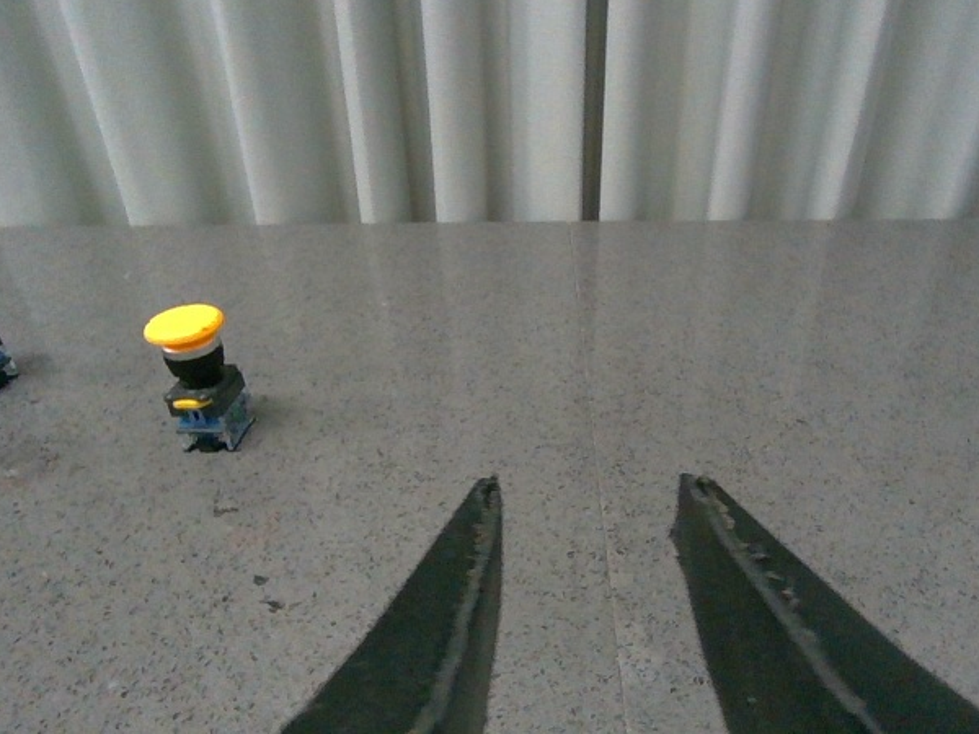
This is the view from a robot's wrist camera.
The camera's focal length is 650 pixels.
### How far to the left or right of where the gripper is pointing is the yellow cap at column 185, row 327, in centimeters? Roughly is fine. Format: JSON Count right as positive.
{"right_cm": -18}

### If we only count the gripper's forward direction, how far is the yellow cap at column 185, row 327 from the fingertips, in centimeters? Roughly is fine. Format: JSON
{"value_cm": 22}

